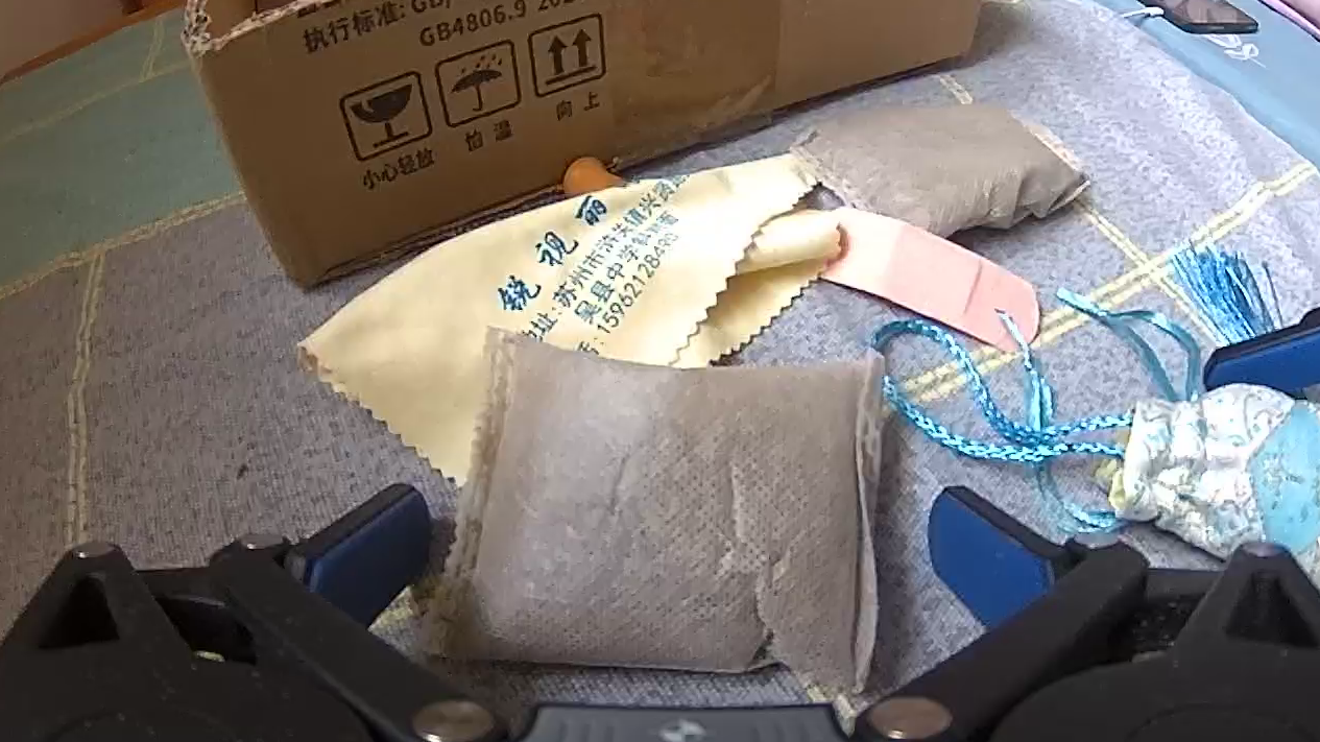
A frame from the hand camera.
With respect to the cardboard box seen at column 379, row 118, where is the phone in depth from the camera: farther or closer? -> farther
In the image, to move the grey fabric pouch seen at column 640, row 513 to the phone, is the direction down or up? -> up
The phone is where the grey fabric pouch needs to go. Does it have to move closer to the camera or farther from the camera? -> farther
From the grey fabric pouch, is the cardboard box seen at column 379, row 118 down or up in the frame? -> up
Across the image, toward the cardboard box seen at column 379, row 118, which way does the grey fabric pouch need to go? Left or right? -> left
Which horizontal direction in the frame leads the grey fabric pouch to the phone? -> right
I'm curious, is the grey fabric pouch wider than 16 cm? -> Nope
